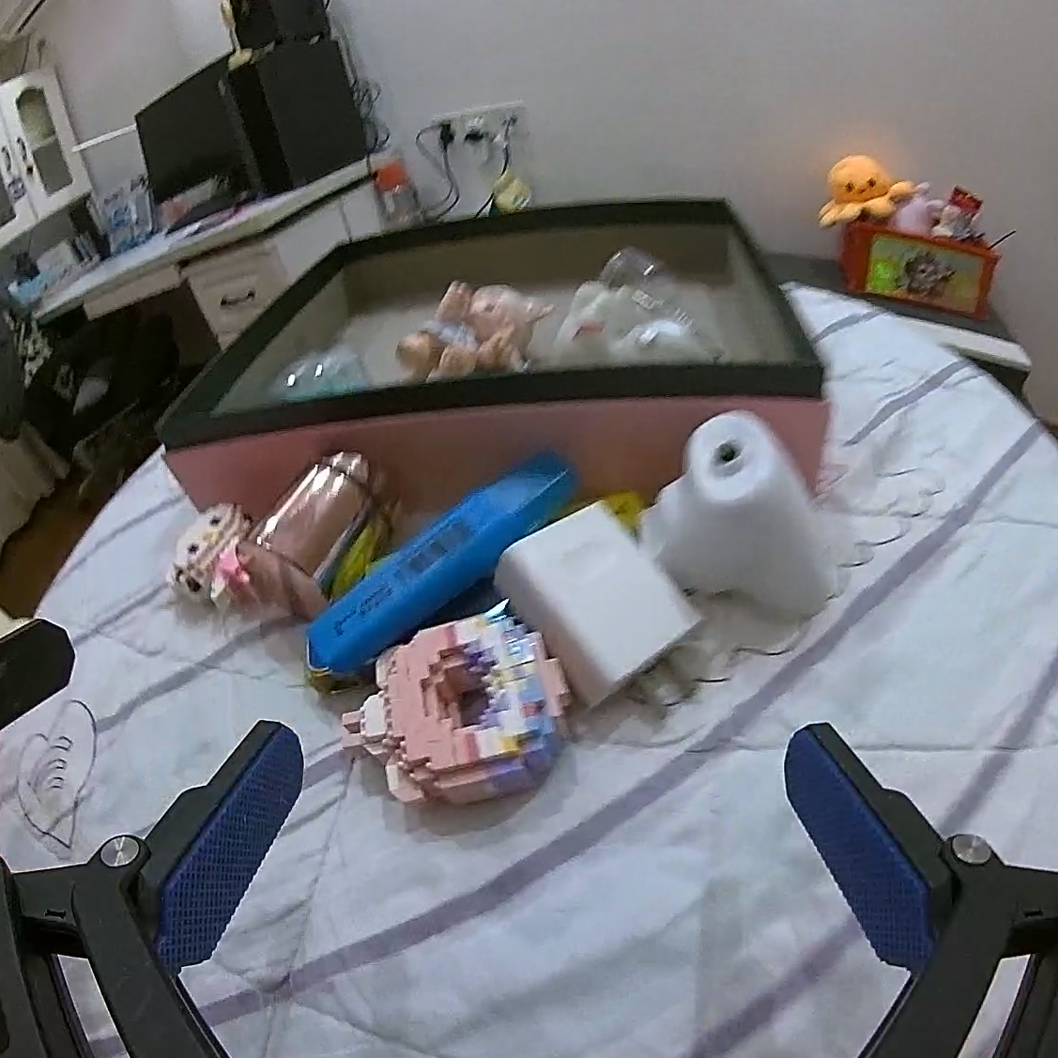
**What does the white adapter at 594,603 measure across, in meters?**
roughly 0.042 meters

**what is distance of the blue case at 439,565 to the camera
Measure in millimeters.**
roughly 178 millimeters

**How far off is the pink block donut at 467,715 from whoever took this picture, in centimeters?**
roughly 15.6 centimeters

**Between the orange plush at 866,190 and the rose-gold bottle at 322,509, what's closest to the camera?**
the rose-gold bottle

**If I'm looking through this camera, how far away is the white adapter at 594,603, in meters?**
roughly 0.160 meters

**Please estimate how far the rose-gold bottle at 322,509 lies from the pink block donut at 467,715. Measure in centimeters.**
roughly 9.2 centimeters

